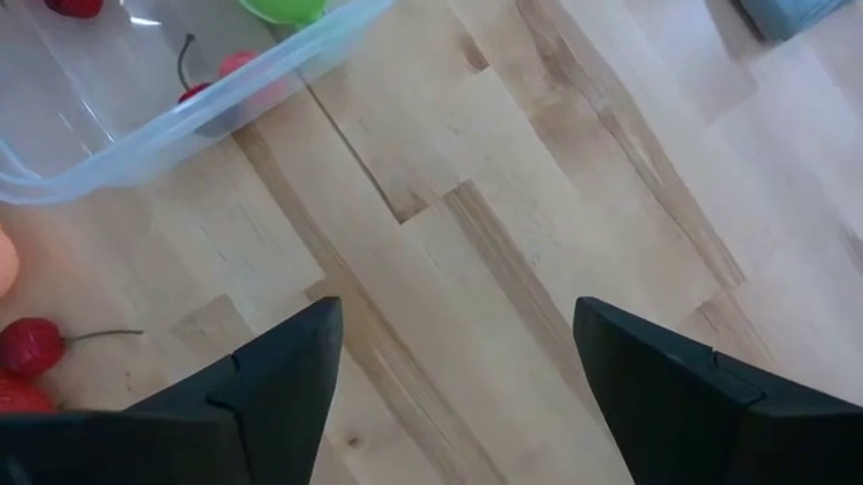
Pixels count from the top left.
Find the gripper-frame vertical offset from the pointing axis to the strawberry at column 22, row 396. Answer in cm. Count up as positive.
-6.7

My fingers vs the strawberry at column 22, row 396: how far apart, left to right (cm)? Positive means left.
17.8

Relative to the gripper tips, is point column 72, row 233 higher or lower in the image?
higher

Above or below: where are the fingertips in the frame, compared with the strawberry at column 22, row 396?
above

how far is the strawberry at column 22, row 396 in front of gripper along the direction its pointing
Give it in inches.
1.9

